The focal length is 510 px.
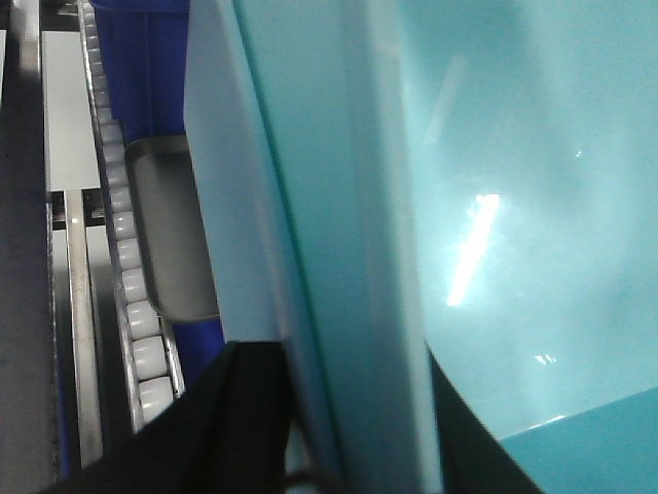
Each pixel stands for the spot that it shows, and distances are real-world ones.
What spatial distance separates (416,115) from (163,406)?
31.2cm

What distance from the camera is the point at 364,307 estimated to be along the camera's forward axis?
0.253 ft

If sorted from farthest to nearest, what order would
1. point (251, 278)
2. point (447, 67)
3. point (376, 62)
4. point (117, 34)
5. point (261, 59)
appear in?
point (117, 34) > point (447, 67) > point (251, 278) > point (261, 59) > point (376, 62)

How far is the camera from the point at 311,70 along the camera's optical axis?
8.8cm

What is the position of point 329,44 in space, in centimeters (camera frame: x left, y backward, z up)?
(-0.2, -8.0, 2.8)

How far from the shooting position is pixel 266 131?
4.06 inches

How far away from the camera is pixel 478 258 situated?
208 millimetres

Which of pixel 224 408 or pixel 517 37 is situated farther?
pixel 517 37

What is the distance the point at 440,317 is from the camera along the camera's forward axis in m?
0.21

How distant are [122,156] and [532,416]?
485 mm

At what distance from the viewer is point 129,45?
1.579 feet

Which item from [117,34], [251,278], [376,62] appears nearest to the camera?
[376,62]

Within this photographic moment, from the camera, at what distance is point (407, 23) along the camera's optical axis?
0.661ft

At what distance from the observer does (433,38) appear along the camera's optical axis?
8.02 inches

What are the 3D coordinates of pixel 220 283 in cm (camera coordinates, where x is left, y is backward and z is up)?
(3.8, -20.0, -2.3)

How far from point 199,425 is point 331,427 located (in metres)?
0.02

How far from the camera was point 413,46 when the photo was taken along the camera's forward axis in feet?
0.66

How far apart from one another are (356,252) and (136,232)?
46.8 cm

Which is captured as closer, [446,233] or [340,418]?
[340,418]

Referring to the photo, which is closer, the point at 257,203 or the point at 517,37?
the point at 257,203

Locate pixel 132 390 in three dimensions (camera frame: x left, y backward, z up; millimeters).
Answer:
(149, -411, -134)

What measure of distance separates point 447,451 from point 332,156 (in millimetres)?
47

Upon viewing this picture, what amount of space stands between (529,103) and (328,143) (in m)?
0.16
